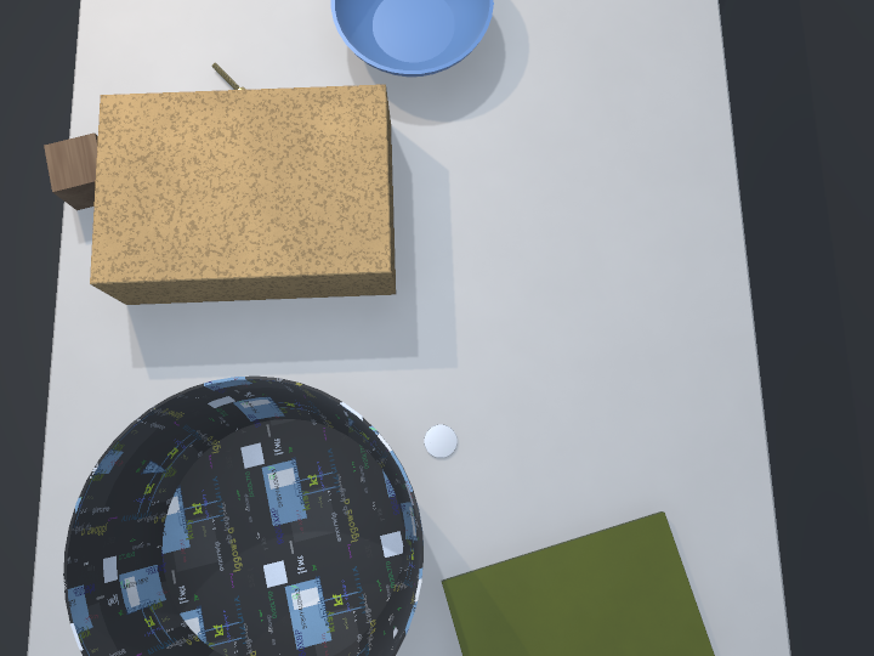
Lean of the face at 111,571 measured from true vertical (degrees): 7°
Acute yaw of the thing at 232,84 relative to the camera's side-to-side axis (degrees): 47°
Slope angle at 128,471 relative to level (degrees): 85°
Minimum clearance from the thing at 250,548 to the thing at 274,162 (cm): 7.8 centimeters
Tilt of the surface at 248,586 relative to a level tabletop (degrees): 0°
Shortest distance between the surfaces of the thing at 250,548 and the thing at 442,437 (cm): 3.2 centimeters
